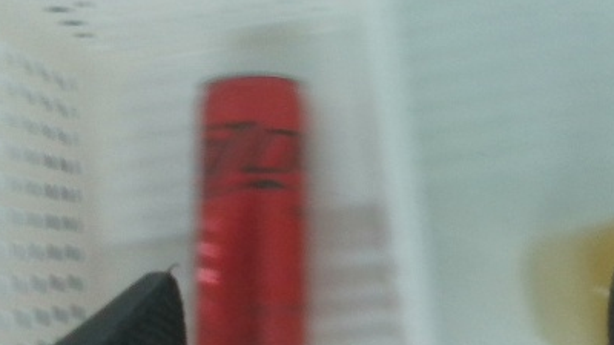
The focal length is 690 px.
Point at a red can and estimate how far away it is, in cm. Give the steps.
Location: (252, 201)
Edges: (198, 220), (303, 220)
Size in pixels = 303 - 198 = 105 px
Real size ~ 4.7 cm
Distance = focal length * real size / size in pixels = 690 * 4.7 / 105 = 30.9 cm
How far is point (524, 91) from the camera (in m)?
0.41
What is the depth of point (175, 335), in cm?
11.2
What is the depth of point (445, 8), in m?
0.42
